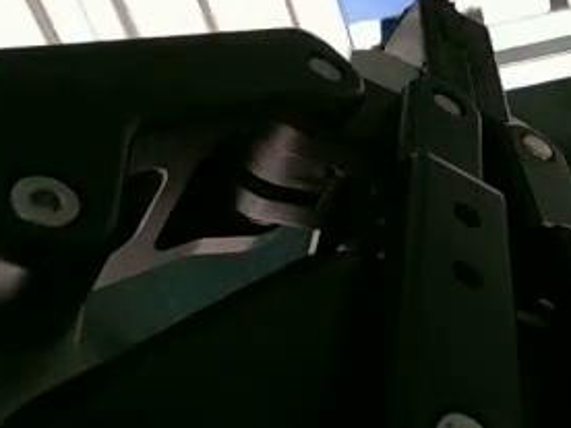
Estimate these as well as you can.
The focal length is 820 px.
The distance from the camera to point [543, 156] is 125 mm.
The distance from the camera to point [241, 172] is 115 mm.
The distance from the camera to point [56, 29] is 402 mm.
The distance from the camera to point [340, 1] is 204 mm.
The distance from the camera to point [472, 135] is 119 mm.
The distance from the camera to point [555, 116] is 1302 mm.
